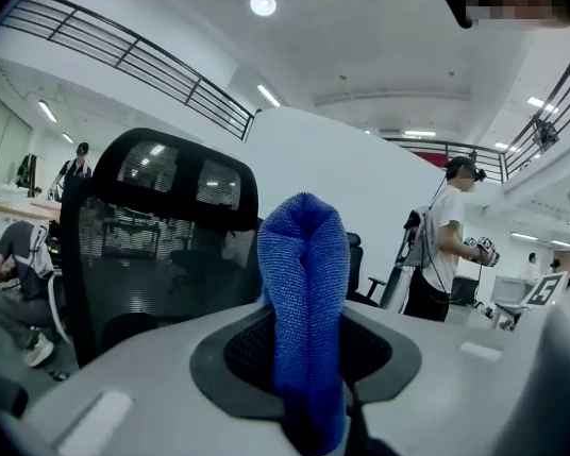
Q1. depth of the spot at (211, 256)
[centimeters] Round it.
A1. It's 34 cm away.

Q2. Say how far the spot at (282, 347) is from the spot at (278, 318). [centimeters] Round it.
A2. Somewhere around 2 cm.

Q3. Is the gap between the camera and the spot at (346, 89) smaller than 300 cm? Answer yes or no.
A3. No.

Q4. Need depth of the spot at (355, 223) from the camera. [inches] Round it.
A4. Its depth is about 74 in.

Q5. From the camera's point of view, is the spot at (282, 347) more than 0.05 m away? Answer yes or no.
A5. Yes.

